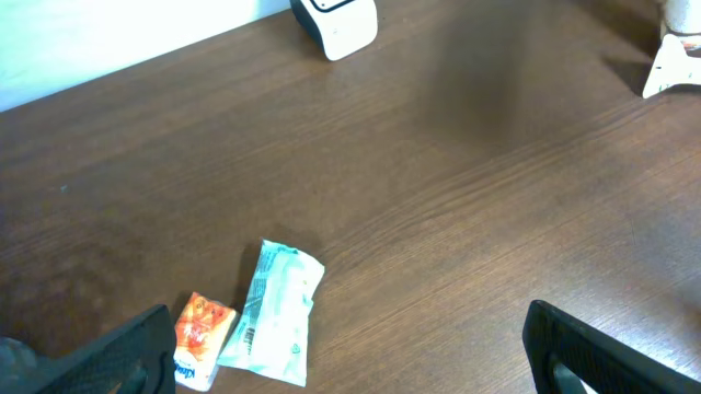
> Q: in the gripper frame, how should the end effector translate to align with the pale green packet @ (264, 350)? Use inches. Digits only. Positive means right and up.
[-3.1, -7.5]
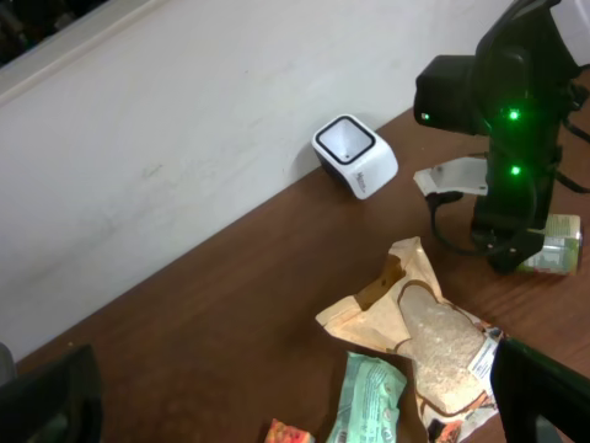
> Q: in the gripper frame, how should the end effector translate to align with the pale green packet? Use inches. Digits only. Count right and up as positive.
[+3.2, -10.3]
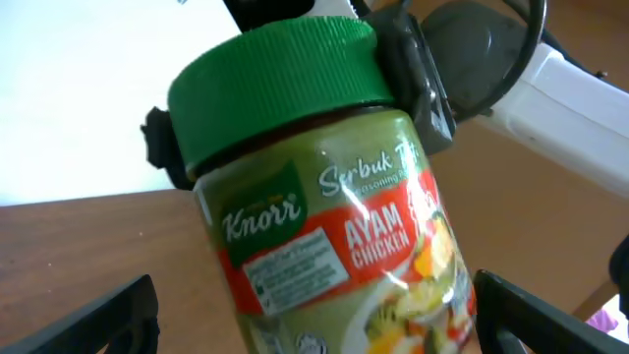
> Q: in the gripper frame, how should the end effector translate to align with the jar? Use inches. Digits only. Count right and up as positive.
[+0.2, +1.2]
